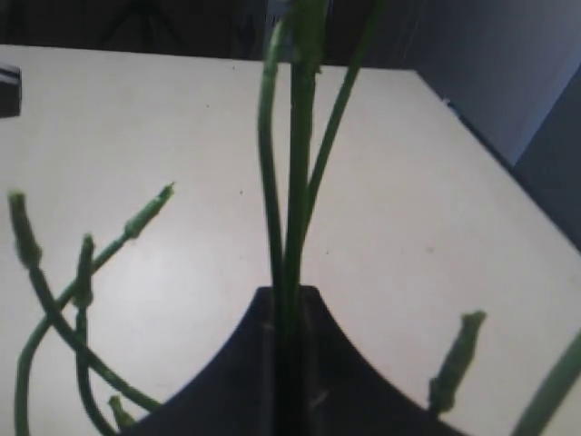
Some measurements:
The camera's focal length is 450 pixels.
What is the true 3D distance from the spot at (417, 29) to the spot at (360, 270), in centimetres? 120.2 cm
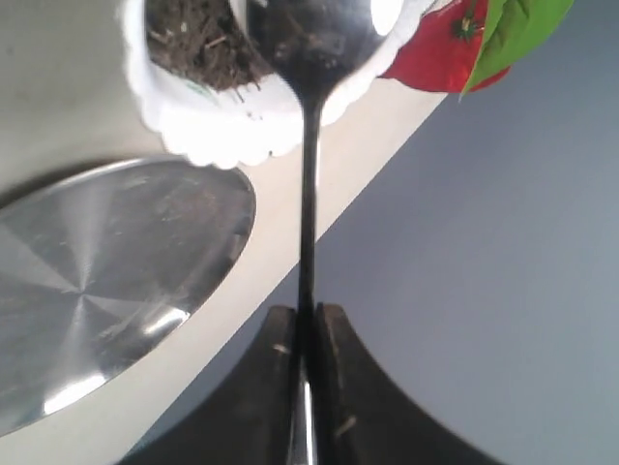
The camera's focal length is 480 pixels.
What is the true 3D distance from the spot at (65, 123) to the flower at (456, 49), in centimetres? 26.5 cm
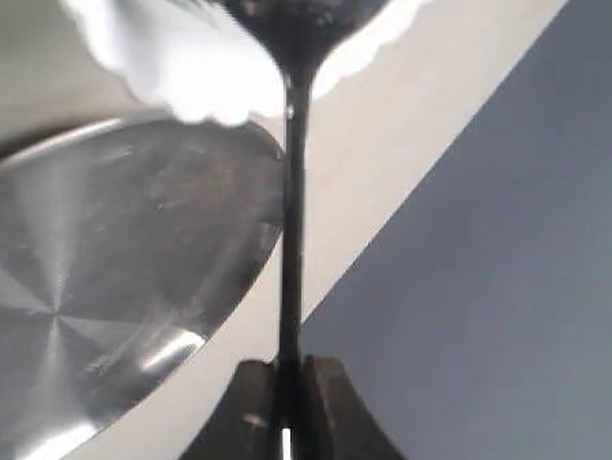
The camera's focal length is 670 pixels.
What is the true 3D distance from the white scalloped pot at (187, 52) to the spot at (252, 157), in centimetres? 19.7 cm
